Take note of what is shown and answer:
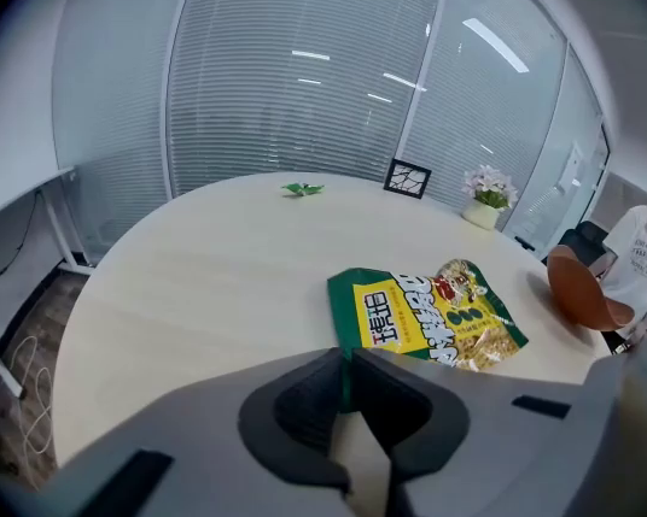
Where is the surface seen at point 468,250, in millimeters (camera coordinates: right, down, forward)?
(280, -17, 289)

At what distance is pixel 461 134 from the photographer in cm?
66.0

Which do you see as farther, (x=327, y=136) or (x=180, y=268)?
(x=327, y=136)

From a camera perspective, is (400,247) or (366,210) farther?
(366,210)

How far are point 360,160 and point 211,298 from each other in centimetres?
83.7

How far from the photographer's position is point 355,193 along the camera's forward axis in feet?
1.51

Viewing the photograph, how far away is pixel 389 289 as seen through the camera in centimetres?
13.0

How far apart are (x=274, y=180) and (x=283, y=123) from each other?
16.56 inches

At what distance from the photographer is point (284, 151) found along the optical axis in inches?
28.75

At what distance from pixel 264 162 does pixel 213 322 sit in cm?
81.5

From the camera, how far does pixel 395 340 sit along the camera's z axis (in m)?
0.11

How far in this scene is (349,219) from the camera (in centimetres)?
29.9

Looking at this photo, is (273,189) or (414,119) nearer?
(273,189)

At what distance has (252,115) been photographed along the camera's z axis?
0.63 metres

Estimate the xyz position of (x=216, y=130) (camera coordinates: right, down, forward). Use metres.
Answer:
(-0.476, -0.551, 0.653)

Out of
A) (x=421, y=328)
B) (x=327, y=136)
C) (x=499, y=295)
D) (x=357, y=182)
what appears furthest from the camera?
(x=327, y=136)

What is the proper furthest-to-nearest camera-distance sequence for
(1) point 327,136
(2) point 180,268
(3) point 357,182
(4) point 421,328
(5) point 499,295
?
(1) point 327,136 > (3) point 357,182 > (5) point 499,295 > (2) point 180,268 > (4) point 421,328

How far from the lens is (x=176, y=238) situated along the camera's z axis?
18.5 cm

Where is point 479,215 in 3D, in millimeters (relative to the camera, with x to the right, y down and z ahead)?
(510, -148, 466)

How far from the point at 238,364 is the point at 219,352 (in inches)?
0.59

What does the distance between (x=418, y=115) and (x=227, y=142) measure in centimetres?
85.7

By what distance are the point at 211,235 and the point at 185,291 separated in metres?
0.09

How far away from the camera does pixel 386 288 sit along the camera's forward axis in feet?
0.43
